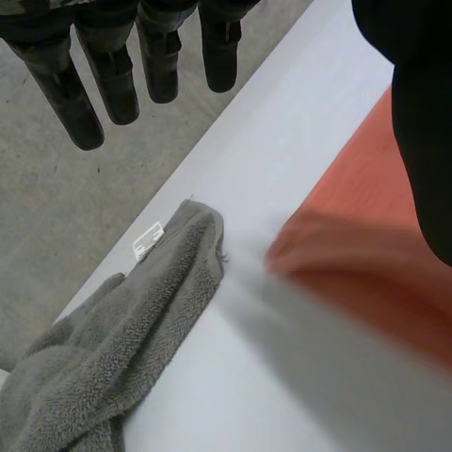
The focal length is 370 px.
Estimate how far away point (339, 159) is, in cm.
27.7
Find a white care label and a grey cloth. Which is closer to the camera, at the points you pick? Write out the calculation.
White care label: at (149, 239), depth ≈ 42.2 cm
Grey cloth: at (92, 367), depth ≈ 24.6 cm
Compare the depths: 24.6 < 42.2
Closer to the camera: grey cloth
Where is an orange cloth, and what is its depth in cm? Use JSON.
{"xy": [351, 245], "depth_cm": 21.0}
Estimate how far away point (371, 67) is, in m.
0.332
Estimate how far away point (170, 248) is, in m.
0.344
